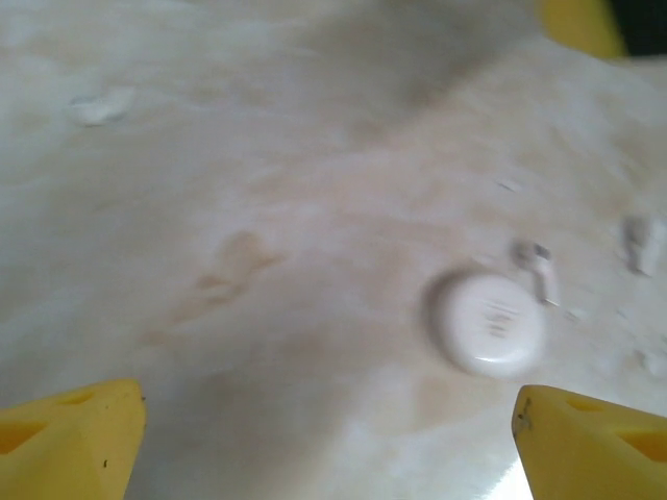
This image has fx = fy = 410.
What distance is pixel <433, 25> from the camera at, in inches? 10.7
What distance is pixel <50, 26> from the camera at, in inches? 9.8
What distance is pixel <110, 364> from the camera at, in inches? 7.4
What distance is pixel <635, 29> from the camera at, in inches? 4.4
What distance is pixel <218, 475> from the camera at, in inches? 6.9
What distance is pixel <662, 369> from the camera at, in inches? 8.0
